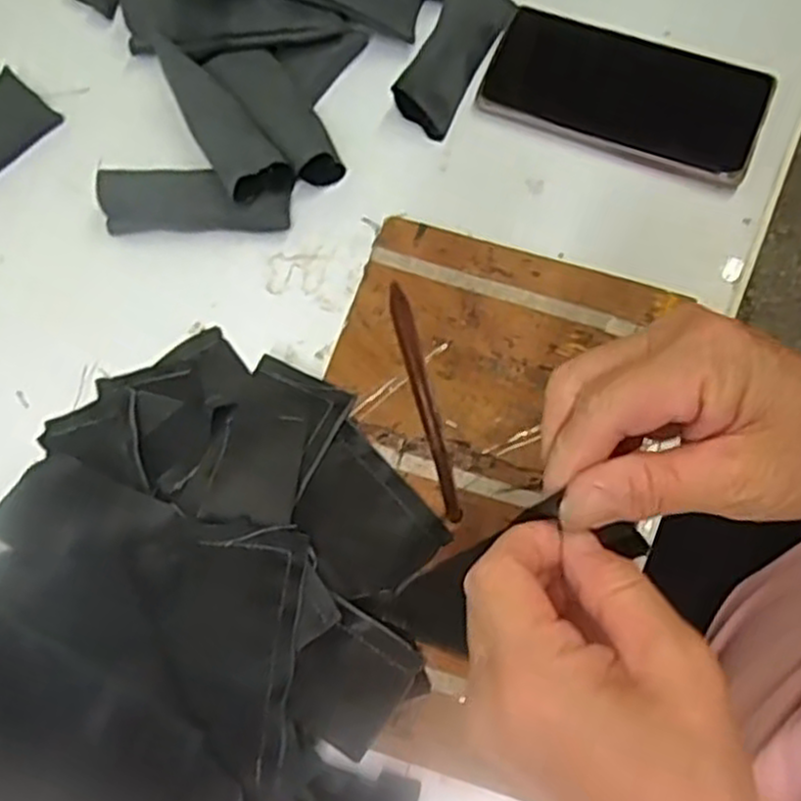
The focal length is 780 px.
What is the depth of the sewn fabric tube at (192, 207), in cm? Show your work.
Endpoints: (98, 202), (291, 202)
Physical span ≈ 11.0 cm
Span in the image = 291 - 98 = 193 px
Depth = focal length * physical span / span in the image = 780 * 11.0 / 193 = 44.5 cm
